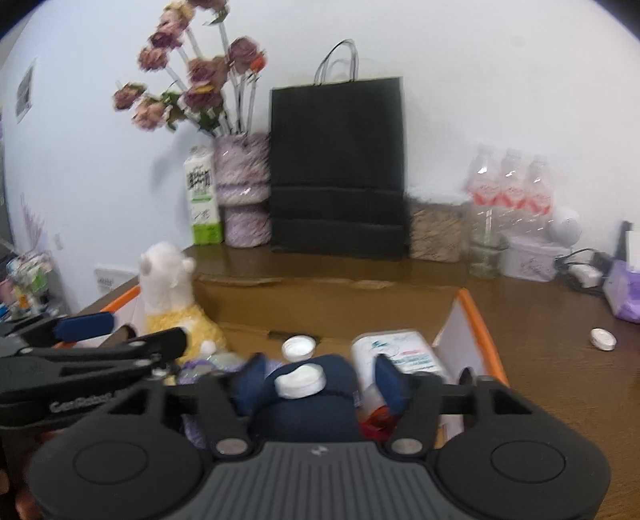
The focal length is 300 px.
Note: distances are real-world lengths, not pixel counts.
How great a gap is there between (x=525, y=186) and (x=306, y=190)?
0.432m

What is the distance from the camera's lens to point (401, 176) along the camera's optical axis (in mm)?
460

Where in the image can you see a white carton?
(396, 352)

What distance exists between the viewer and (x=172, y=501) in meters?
0.036

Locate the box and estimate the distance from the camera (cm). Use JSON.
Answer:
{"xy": [480, 328], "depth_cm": 19.4}

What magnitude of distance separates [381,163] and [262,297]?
1.035ft

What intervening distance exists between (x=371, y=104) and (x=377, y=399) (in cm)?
45.2

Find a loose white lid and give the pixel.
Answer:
[603, 339]

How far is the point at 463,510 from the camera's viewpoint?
0.036 m

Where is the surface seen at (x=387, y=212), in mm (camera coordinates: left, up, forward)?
(-115, 131, 494)

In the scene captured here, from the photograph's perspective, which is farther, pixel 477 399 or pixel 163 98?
pixel 163 98

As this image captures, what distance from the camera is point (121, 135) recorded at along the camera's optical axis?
2.378 feet

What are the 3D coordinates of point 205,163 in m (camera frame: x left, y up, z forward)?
(0.254, 0.277, 0.583)

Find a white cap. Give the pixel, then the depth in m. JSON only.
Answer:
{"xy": [300, 380], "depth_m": 0.178}

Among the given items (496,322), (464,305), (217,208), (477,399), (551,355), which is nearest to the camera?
(477,399)

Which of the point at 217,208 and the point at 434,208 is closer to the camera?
the point at 434,208

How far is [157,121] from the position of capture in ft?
1.503

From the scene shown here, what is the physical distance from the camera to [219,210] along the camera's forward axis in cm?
63.4

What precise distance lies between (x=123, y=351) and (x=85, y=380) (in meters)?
0.031

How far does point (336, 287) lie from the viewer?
279 mm

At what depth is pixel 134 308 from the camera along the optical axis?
267 mm
